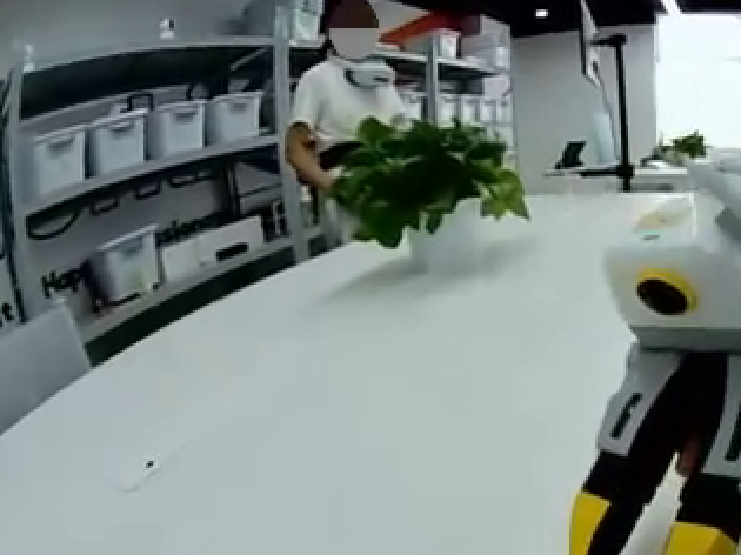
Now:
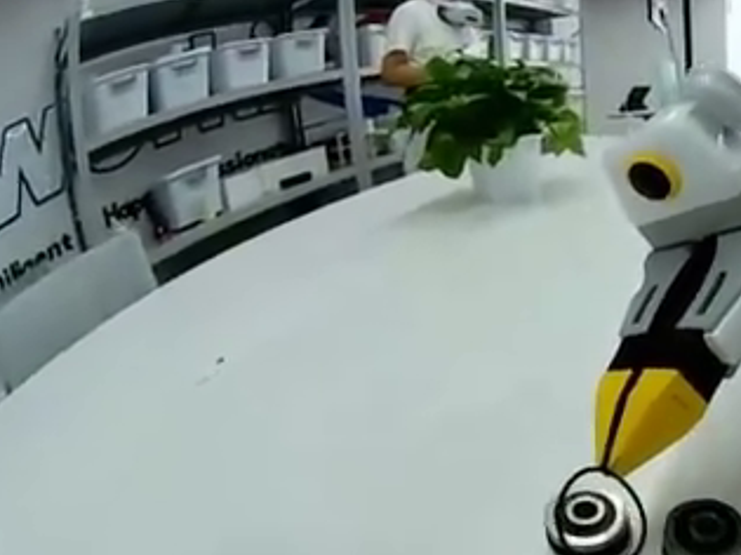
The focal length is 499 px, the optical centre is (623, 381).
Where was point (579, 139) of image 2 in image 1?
[522, 201]
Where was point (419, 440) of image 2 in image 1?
out of view
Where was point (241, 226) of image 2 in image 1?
[178, 301]
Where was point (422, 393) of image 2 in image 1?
[375, 509]
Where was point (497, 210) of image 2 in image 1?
[438, 280]
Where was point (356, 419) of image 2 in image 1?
[302, 544]
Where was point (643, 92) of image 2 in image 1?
[578, 148]
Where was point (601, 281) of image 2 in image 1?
[561, 357]
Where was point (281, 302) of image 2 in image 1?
[214, 392]
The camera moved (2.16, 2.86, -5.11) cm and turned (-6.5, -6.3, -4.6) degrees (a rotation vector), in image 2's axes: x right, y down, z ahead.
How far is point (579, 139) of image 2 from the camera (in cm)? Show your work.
Match in image 1: (522, 201)
Lens distortion: too large to triangulate
Depth by eye ~ 84.1 cm
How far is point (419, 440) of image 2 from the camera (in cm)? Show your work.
Match in image 1: out of view, so can't triangulate
Depth by eye ~ 32.2 cm
